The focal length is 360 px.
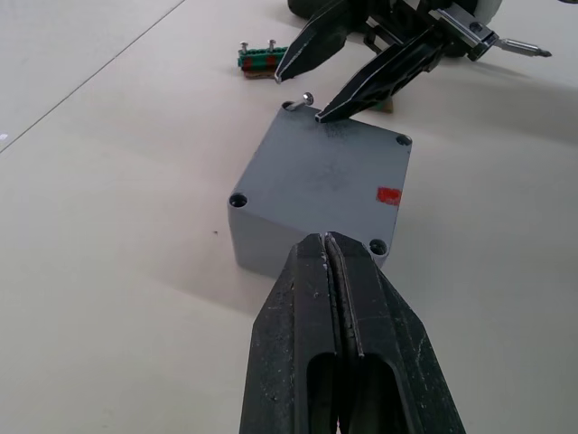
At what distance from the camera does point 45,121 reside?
0.813ft

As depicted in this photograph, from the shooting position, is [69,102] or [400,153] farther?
[69,102]

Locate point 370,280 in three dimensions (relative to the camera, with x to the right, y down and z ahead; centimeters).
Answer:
(1.6, 1.3, 7.0)

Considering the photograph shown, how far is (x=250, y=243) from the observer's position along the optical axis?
0.550ft

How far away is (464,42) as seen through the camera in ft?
0.591

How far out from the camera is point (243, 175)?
0.158 m

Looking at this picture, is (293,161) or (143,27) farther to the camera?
(143,27)

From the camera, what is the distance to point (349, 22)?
0.655 feet

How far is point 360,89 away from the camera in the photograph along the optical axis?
17.5cm

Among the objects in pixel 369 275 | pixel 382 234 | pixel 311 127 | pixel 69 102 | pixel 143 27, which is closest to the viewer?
pixel 369 275

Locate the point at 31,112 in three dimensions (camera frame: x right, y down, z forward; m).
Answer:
(-0.186, -0.074, 0.252)

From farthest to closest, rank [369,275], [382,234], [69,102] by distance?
[69,102]
[382,234]
[369,275]

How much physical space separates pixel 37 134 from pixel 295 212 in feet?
0.671

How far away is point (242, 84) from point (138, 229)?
14.7 cm

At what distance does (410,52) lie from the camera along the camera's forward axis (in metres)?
0.181

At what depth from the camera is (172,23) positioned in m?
0.329

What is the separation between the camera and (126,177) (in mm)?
224

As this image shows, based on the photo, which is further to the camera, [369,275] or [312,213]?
[312,213]

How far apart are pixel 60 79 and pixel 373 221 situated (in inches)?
10.71

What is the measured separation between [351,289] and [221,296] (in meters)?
0.129

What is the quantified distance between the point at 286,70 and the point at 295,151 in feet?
0.162

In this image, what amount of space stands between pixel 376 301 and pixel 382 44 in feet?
0.622

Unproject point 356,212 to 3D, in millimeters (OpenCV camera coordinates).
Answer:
(28, -2, 152)
